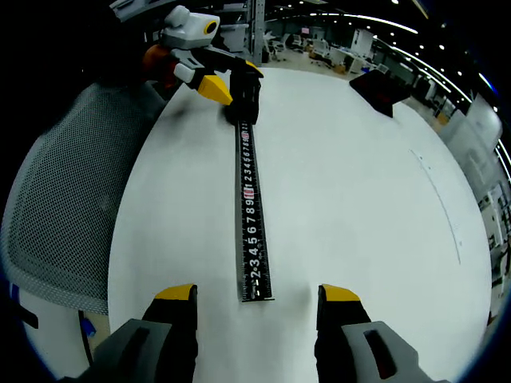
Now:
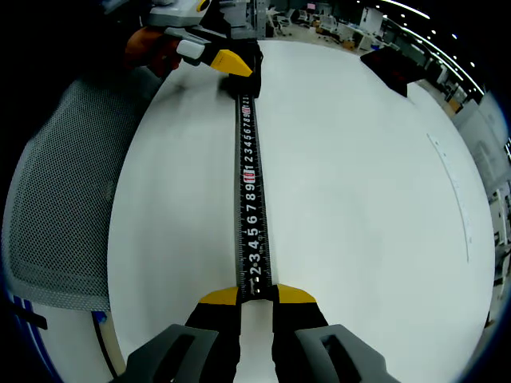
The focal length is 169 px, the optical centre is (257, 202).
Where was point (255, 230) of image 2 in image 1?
[254, 239]
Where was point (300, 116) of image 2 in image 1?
[292, 139]
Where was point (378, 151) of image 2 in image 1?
[364, 168]
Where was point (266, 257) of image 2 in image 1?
[265, 262]
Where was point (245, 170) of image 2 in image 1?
[245, 188]
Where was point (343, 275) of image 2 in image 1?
[336, 279]
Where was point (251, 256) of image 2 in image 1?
[251, 261]
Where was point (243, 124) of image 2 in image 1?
[242, 147]
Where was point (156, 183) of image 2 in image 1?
[161, 195]
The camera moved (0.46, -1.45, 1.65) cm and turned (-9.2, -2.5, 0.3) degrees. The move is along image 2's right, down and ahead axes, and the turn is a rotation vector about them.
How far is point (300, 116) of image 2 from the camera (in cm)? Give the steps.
Match in image 1: (292, 139)
Lens distortion: too large to triangulate
Depth ≈ 19.0 cm
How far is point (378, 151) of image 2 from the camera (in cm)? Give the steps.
Match in image 1: (364, 168)
Lens distortion: too large to triangulate
Depth ≈ 17.3 cm
